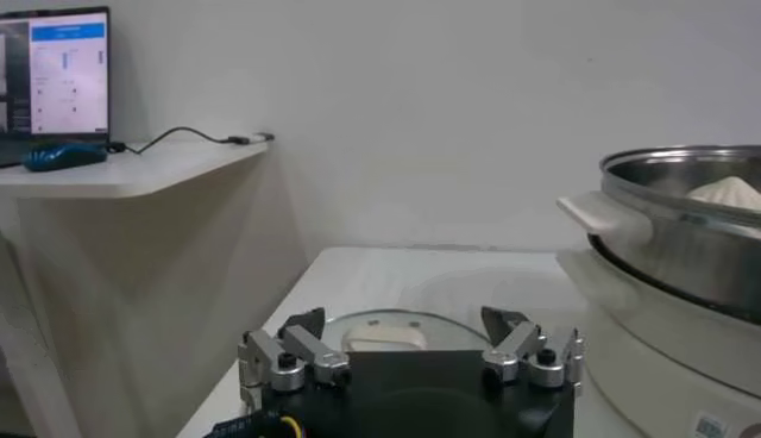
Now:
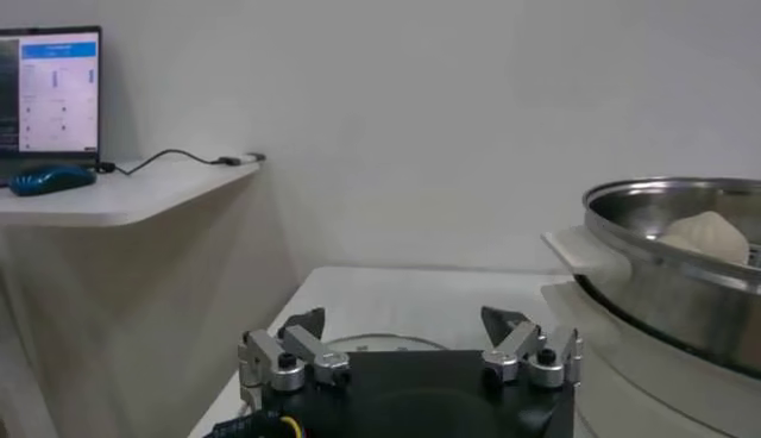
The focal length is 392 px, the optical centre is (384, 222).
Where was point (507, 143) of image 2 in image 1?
[519, 119]
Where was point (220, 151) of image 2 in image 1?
[229, 131]
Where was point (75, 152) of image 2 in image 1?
[86, 133]
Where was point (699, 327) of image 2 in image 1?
[725, 283]
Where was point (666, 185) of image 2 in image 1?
[685, 153]
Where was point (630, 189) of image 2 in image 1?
[649, 158]
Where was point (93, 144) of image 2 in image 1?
[103, 125]
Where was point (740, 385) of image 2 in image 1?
out of view
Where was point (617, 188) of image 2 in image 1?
[635, 157]
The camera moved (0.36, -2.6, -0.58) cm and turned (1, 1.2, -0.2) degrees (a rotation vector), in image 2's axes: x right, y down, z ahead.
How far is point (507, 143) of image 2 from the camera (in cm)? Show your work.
In image 1: (519, 119)
Lens distortion: small
Without the rotation = (519, 119) rotated by (-1, -1.2, 0.2) degrees = (510, 127)
Parallax in y = 127 - 143 = -16 px
Pixels from centre = 127 - 222 = -95 px
Depth = (focal length * move down - pixels from centre * move ahead) / parallax = (392 * (-2.6) - (-95) * (-0.58)) / (-16) = (-1019.2 - 55.1) / (-16) = -1074.3 / (-16) = 67.1 cm
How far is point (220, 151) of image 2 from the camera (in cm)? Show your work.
In image 1: (229, 131)
Lens distortion: small
Without the rotation = (229, 131) rotated by (-1, -1.2, 0.2) degrees = (220, 137)
Parallax in y = 137 - 151 = -14 px
Pixels from centre = 137 - 222 = -85 px
Depth = (focal length * move down - pixels from centre * move ahead) / parallax = (392 * (-2.6) - (-85) * (-0.58)) / (-14) = (-1019.2 - 49.3) / (-14) = -1068.5 / (-14) = 76.3 cm
